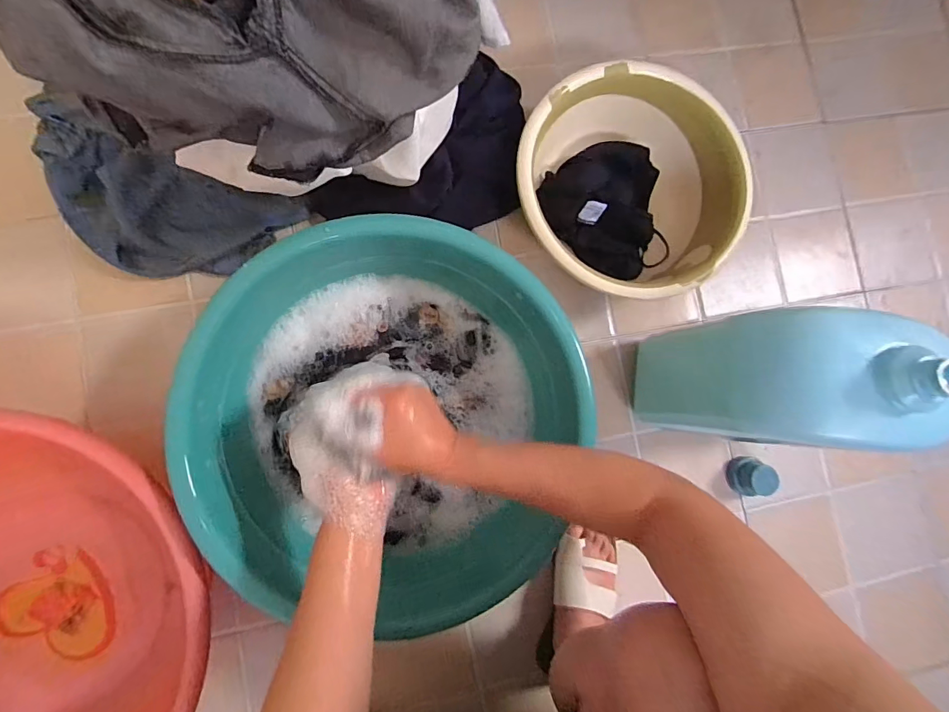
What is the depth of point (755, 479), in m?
0.64
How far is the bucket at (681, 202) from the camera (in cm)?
63.0
